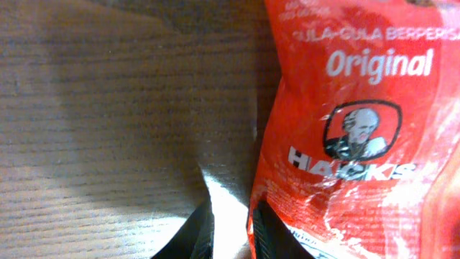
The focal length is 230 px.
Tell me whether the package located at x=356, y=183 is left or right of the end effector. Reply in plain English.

My answer: right.

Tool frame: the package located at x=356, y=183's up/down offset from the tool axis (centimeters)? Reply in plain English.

About 2.3 centimeters up.

